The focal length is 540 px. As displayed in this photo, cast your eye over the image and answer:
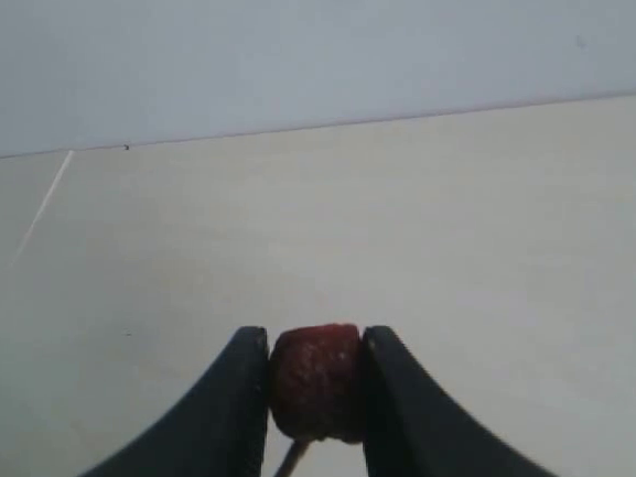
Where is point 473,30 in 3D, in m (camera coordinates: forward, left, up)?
(0.289, -0.083, 0.111)

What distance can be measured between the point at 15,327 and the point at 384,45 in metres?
0.472

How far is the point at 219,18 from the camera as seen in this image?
346mm

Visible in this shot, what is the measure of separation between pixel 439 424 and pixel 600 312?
21.0 cm

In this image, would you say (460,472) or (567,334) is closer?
(460,472)

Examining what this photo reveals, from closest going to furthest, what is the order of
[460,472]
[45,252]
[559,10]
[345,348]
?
[460,472]
[345,348]
[559,10]
[45,252]

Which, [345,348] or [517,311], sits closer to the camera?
[345,348]

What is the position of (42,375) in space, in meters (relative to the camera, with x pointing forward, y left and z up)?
(0.500, 0.250, -0.123)

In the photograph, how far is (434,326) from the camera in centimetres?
30.1

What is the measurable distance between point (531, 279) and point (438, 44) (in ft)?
0.458

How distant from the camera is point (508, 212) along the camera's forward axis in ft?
1.000

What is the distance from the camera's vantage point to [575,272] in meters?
0.271

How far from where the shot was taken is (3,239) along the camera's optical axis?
0.674 meters

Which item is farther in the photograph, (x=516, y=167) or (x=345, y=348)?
(x=516, y=167)

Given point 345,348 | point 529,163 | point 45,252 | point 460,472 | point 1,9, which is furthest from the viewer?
point 45,252

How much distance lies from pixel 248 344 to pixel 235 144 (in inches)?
15.55

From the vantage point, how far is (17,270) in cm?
61.8

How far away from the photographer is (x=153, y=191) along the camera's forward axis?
528mm

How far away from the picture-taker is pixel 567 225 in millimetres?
283

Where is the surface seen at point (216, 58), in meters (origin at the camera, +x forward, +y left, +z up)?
(0.391, 0.074, 0.131)

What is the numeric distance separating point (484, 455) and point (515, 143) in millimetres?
278

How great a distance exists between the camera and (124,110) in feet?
1.714

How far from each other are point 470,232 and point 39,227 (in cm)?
52.3
